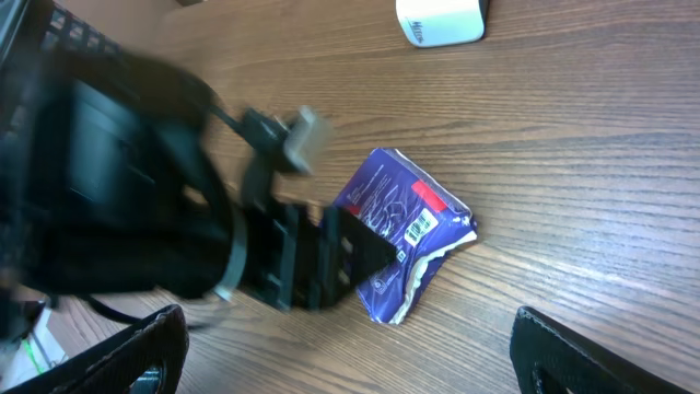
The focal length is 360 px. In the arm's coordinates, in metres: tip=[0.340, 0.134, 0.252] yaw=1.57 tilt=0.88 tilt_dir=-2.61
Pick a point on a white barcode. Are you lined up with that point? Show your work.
White barcode: pixel (423, 223)
Where the gripper would land, going straight down: (504, 313)
Error right in the image ~ -0.049 m
Error up in the image ~ 0.074 m
Image right, in the arm's axes = (cos(yaw), sin(yaw)) = (cos(1.57), sin(1.57)) = (0.001, 1.000)
Image up, in the arm's axes = (-sin(yaw), cos(yaw)) = (-1.000, 0.001)
Move = error right * image right + error up * image up = -0.049 * (0.001, 1.000) + 0.074 * (-1.000, 0.001) = (-0.074, -0.049) m
Target = tip + move = (0.340, 0.134) + (-0.074, -0.049) = (0.266, 0.085) m
Distance to move = sqrt((-0.074)**2 + (-0.049)**2) = 0.089 m
Lined up (within 0.02 m)? 0.089 >= 0.02, so no
